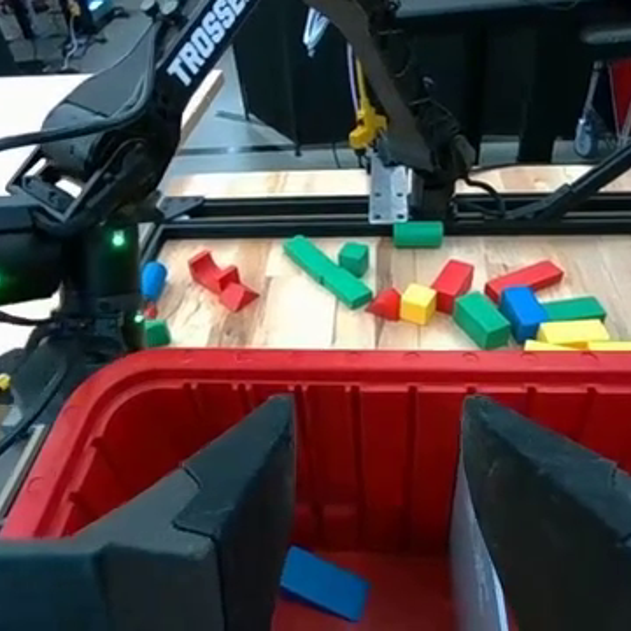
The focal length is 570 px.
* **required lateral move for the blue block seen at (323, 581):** left
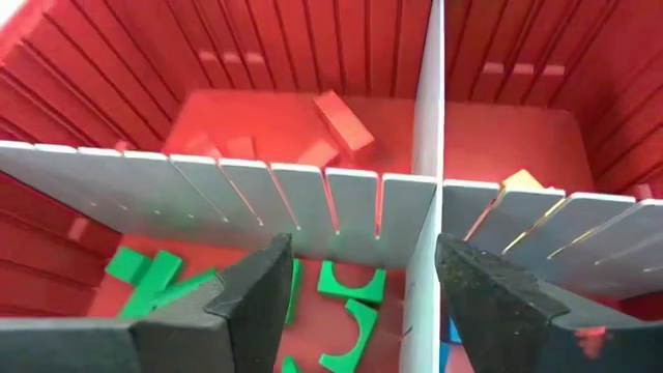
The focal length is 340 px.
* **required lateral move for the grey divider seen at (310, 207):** left
